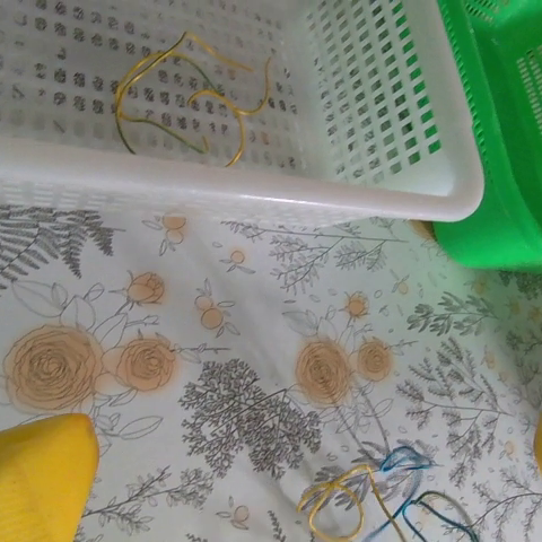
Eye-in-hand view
Where in the image can you see a white basket? -> (x=427, y=203)
